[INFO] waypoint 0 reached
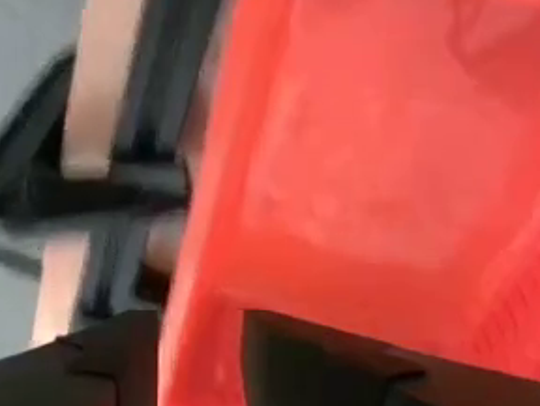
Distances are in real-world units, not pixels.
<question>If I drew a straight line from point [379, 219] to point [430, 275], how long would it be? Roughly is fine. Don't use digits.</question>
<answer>Three centimetres</answer>
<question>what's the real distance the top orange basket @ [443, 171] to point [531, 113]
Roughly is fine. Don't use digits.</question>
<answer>Three centimetres</answer>
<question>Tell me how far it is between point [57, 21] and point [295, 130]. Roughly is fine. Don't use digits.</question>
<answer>Eighty-six centimetres</answer>
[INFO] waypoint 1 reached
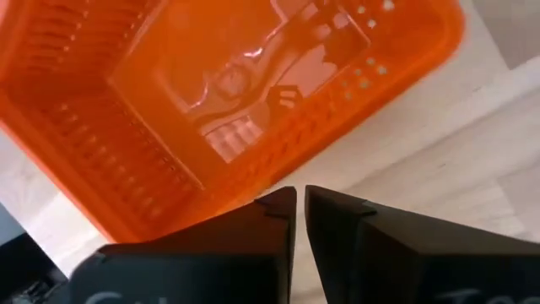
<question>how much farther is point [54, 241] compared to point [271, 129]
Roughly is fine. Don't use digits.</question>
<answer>Eight centimetres</answer>
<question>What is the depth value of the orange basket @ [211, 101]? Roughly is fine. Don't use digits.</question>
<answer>Sixteen centimetres</answer>
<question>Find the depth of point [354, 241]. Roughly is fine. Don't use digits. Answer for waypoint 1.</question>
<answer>Six centimetres</answer>
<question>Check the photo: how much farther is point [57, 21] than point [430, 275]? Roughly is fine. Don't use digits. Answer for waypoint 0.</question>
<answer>Seventy-two centimetres</answer>
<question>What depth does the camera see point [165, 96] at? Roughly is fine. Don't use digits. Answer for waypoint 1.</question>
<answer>Seventeen centimetres</answer>
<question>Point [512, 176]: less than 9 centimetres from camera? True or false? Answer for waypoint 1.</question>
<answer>False</answer>
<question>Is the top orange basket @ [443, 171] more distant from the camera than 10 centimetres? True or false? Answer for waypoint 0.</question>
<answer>True</answer>
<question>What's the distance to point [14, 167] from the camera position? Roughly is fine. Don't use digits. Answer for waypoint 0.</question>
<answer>Twenty centimetres</answer>
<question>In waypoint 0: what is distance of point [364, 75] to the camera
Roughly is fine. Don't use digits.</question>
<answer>Eighteen centimetres</answer>
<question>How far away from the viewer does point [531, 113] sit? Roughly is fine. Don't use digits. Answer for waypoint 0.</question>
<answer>Nineteen centimetres</answer>
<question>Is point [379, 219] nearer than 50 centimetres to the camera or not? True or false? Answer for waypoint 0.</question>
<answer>True</answer>
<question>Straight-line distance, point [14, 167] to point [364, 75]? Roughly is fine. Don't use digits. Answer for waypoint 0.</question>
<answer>Twelve centimetres</answer>
